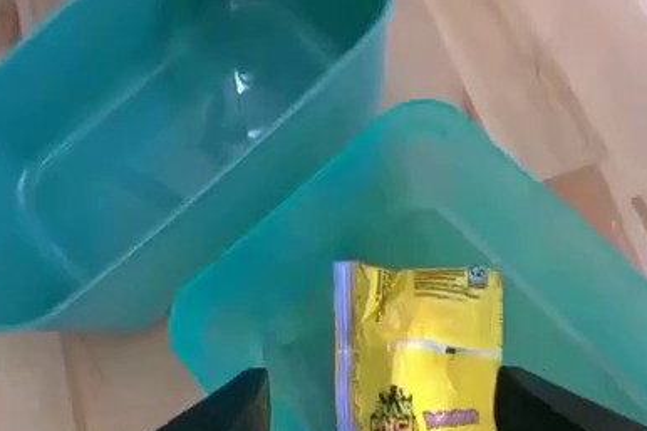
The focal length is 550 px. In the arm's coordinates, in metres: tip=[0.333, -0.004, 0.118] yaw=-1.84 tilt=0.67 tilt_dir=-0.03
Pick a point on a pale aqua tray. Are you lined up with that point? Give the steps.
Pale aqua tray: at (597, 332)
Spot straight below the gripper: (416, 421)
Gap right in the image: about 0.071 m
Gap up in the image: about 0.033 m
Image right, in the arm's axes = (cos(yaw), sin(yaw)) = (cos(-1.84), sin(-1.84)) = (-0.266, -0.964)
Image up, in the arm's axes = (-sin(yaw), cos(yaw)) = (0.964, -0.266)
Move = gap right * image right + gap up * image up = 0.071 * (-0.266, -0.964) + 0.033 * (0.964, -0.266) = (0.013, -0.077) m
New position = tip + move = (0.333, -0.004) + (0.013, -0.077) = (0.346, -0.081) m
Length of the move = sqrt(0.013^2 + (-0.077)^2) = 0.078 m
Lined up (within 0.02 m)? 0.078 >= 0.02, so no
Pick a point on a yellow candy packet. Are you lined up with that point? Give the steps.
Yellow candy packet: at (416, 364)
Spot straight below the gripper: (416, 421)
Gap right in the image: about 0.001 m
Gap up in the image: about 0.021 m
Image right, in the arm's axes = (cos(yaw), sin(yaw)) = (cos(-1.84), sin(-1.84)) = (-0.266, -0.964)
Image up, in the arm's axes = (-sin(yaw), cos(yaw)) = (0.964, -0.266)
Move = gap right * image right + gap up * image up = 0.001 * (-0.266, -0.964) + 0.021 * (0.964, -0.266) = (0.020, -0.007) m
New position = tip + move = (0.333, -0.004) + (0.020, -0.007) = (0.353, -0.011) m
Length of the move = sqrt(0.020^2 + (-0.007)^2) = 0.021 m
Lined up (within 0.02 m)? 0.021 >= 0.02, so no
